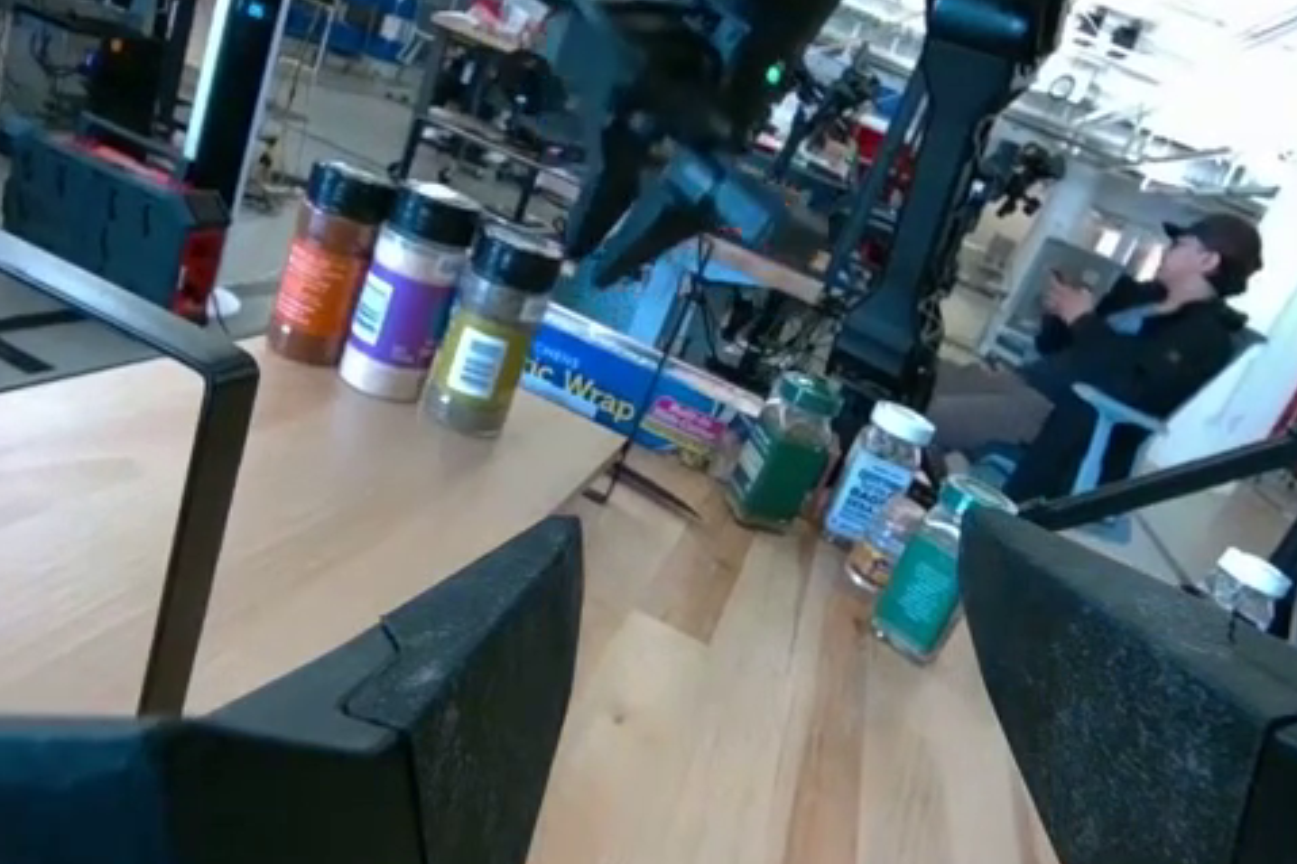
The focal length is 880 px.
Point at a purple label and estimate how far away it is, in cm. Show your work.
Pixel: (396, 320)
Edges: (387, 364), (412, 279)
Span in pixels = sqrt((412 - 387)^2 + (364 - 279)^2) = 89 px
True span: about 4.7 cm
Depth = focal length * true span / span in pixels = 880 * 4.7 / 89 = 46.5 cm
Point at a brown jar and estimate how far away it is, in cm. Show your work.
Pixel: (347, 196)
Edges: (294, 359), (357, 169)
Span in pixels = sqrt((357 - 294)^2 + (359 - 169)^2) = 200 px
True span: about 10.7 cm
Depth = focal length * true span / span in pixels = 880 * 10.7 / 200 = 47.1 cm
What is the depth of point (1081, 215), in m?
4.012
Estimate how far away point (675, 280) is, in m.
2.284
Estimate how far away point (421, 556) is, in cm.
35.1
